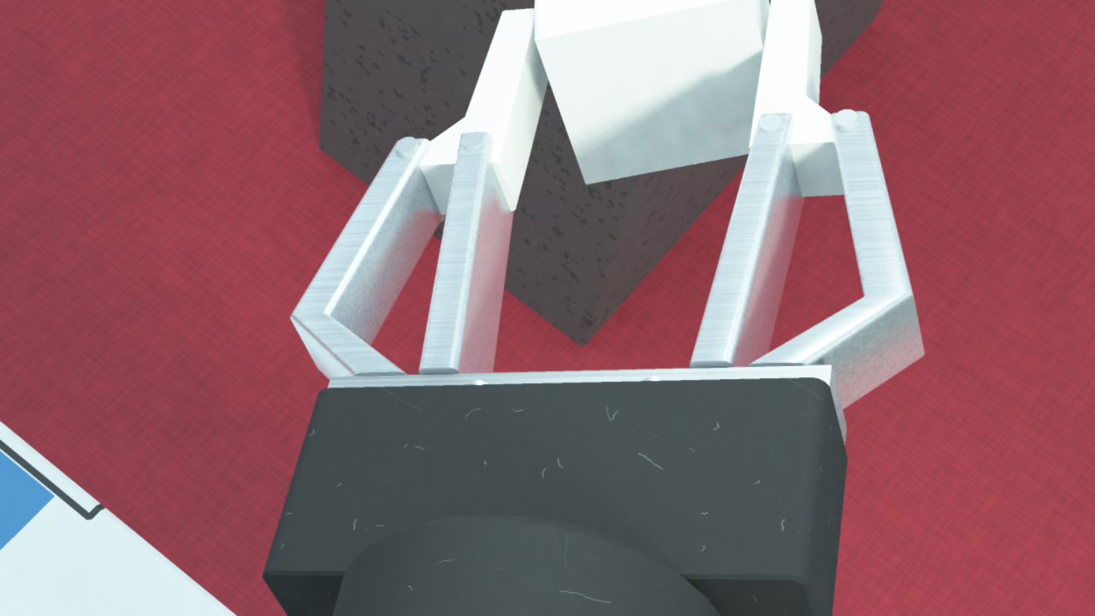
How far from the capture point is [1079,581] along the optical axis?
1.596m

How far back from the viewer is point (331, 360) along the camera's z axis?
1.303 ft

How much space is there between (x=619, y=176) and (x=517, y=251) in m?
1.137

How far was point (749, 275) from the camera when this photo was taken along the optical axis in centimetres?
37.7

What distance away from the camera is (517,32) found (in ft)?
1.459

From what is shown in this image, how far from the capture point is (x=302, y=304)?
40.4cm

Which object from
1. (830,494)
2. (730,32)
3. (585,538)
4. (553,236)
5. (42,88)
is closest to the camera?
(585,538)

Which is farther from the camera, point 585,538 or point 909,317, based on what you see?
point 909,317

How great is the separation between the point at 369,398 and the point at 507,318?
4.137 ft

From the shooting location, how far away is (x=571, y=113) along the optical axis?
435 millimetres

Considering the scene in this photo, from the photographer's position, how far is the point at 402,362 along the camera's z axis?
1.609 metres

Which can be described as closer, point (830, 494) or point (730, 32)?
point (830, 494)

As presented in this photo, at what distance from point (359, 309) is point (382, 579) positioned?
95 millimetres

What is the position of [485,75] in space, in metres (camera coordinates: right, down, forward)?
(-0.014, -0.051, 0.438)

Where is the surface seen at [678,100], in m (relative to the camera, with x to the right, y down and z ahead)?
(0.028, -0.045, 0.432)

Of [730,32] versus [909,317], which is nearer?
[909,317]

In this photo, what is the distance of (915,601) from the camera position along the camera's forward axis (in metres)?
1.571

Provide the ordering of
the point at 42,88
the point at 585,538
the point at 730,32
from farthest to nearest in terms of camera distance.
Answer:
the point at 42,88, the point at 730,32, the point at 585,538

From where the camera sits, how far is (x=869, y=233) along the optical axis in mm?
377

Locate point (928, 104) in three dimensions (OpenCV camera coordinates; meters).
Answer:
(0.339, -0.180, 1.786)

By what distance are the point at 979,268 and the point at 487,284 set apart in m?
1.363

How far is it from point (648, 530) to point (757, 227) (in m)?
0.072

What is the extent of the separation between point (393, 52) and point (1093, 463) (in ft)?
2.174
